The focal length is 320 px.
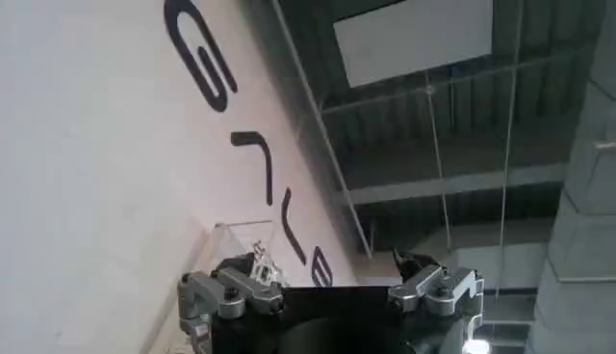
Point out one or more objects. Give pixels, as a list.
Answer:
- white lettered wall (116, 145)

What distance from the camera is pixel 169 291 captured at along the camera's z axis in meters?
0.767

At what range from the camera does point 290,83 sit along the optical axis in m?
2.077
